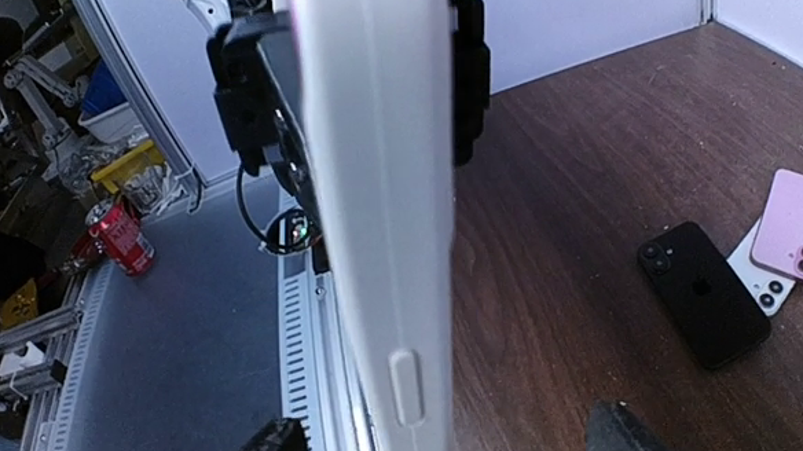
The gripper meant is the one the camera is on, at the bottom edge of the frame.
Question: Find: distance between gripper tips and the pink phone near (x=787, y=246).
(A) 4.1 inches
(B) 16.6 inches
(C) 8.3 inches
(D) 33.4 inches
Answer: B

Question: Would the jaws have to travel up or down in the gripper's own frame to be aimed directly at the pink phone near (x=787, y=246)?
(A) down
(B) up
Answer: A

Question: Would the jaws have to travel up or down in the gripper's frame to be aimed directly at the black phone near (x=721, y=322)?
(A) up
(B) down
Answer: B

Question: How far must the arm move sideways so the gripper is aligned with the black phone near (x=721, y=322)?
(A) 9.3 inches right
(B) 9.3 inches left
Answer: A

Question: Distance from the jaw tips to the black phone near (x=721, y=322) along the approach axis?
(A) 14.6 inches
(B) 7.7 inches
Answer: B

